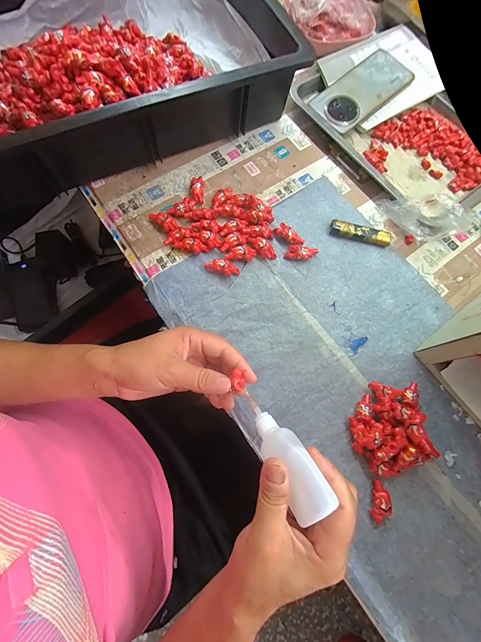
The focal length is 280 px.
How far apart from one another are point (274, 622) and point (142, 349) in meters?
1.047

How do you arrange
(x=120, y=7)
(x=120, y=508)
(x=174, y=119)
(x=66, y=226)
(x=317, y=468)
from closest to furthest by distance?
1. (x=317, y=468)
2. (x=120, y=508)
3. (x=174, y=119)
4. (x=120, y=7)
5. (x=66, y=226)

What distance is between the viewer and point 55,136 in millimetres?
286

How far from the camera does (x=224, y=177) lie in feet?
1.300

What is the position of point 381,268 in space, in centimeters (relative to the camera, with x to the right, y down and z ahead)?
(18.5, -6.9, 37.1)

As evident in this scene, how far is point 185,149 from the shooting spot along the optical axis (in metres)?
0.396

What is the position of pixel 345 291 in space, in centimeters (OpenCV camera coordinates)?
(13.3, -3.7, 35.8)

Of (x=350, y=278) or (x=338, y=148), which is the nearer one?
(x=350, y=278)

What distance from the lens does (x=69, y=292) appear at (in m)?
0.610

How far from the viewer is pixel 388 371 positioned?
333 mm

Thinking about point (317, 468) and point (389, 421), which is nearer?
point (317, 468)

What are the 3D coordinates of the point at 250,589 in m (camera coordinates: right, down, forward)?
(0.007, 0.186, 0.196)

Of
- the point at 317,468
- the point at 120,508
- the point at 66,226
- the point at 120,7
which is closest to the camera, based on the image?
the point at 317,468

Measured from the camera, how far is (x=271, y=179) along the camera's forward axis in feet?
1.311

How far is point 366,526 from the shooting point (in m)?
0.286

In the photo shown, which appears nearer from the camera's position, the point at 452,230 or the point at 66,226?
the point at 452,230

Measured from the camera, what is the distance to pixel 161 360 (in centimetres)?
25.3

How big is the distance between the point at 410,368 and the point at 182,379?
268 mm

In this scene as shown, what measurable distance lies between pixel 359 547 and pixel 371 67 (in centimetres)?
64.3

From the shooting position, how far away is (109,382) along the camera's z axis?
262 millimetres

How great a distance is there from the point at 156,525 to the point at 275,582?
7.57 inches

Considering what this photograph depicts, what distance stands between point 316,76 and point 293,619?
4.288ft

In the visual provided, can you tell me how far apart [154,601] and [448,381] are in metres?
0.429
